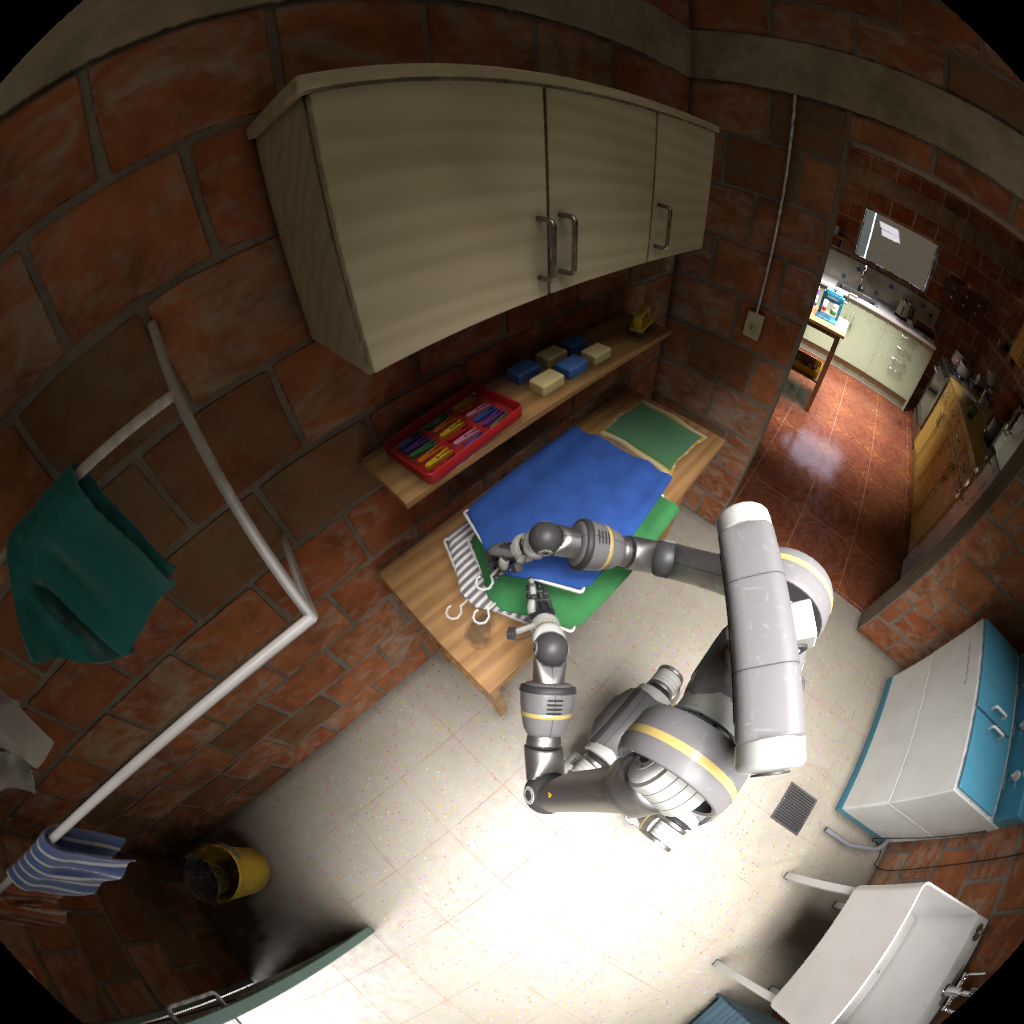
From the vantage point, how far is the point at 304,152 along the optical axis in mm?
283

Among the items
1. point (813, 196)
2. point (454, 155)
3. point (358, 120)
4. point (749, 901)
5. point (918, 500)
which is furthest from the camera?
point (918, 500)

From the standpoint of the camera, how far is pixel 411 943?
921 mm

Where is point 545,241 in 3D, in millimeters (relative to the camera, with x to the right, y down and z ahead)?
(57, -460, 576)

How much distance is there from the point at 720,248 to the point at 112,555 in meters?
1.978

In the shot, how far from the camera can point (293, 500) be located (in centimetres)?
81.3

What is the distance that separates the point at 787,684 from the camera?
0.327 metres

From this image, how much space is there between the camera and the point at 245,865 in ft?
3.090

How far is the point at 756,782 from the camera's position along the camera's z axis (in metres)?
1.271

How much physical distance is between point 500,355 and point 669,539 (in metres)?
1.528

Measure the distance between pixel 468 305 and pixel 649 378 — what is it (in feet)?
4.985

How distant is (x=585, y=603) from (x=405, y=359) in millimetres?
742

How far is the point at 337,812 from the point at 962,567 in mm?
2989

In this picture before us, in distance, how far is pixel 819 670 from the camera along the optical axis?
1.544 metres

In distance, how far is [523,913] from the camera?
1.028 meters

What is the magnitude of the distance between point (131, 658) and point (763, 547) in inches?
50.45

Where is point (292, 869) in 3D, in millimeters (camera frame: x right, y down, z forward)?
(-980, 1596, 1094)

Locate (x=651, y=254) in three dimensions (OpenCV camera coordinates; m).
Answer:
(0.342, -0.631, 0.805)

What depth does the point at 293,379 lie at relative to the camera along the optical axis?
665mm

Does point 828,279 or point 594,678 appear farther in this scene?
point 828,279

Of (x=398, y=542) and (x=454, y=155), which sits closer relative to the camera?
(x=454, y=155)

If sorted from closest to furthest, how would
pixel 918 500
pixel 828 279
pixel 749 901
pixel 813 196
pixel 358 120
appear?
pixel 358 120
pixel 813 196
pixel 749 901
pixel 918 500
pixel 828 279

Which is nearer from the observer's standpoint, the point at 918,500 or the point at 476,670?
the point at 476,670
